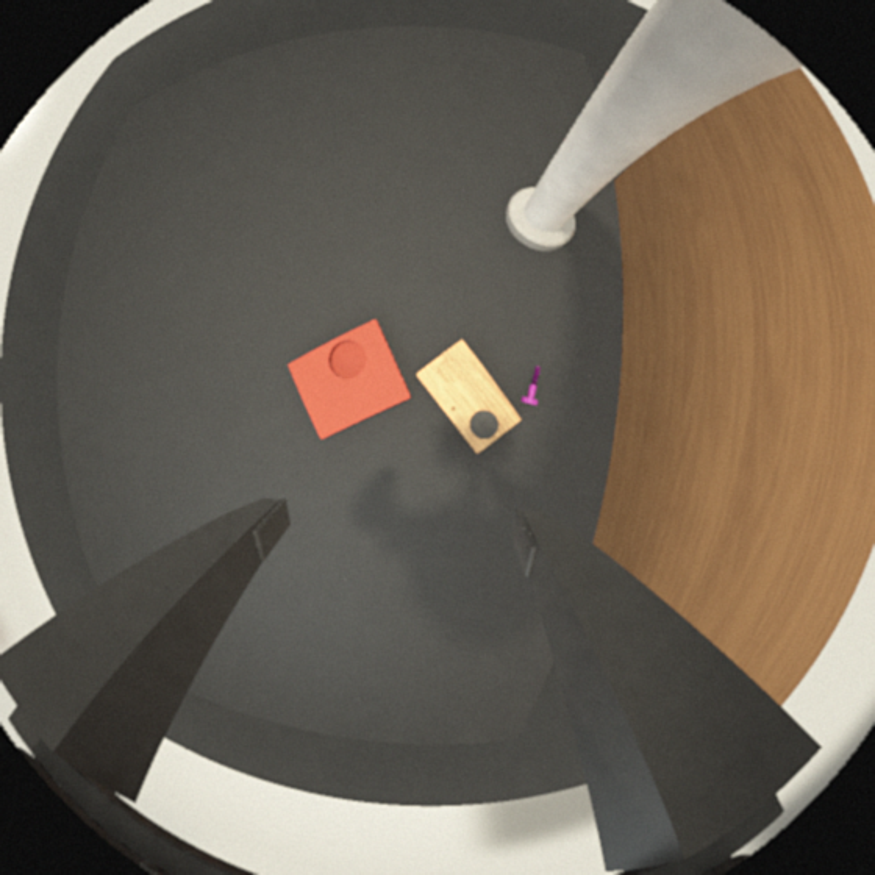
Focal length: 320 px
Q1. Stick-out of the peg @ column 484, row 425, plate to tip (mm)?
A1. 9 mm.

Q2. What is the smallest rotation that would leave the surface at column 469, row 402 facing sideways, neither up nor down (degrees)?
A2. 89 degrees.

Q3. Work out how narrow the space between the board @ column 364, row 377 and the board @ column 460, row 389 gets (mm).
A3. 16 mm.

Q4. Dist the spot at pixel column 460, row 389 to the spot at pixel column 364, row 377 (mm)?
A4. 109 mm.

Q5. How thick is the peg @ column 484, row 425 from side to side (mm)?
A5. 33 mm.

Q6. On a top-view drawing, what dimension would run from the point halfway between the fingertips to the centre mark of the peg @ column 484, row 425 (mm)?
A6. 75 mm.

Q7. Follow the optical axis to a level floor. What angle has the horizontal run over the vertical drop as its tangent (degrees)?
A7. 10 degrees.

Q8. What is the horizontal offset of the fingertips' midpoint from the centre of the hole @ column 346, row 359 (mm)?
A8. 107 mm.

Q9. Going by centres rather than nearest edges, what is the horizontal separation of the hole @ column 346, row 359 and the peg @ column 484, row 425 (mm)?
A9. 173 mm.

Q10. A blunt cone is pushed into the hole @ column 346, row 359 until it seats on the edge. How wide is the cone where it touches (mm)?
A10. 45 mm.

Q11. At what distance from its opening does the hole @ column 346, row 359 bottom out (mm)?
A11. 14 mm.

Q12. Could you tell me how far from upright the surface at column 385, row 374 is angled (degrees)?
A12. 90 degrees.

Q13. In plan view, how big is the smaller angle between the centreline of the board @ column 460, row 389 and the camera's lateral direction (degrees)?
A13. 52 degrees.

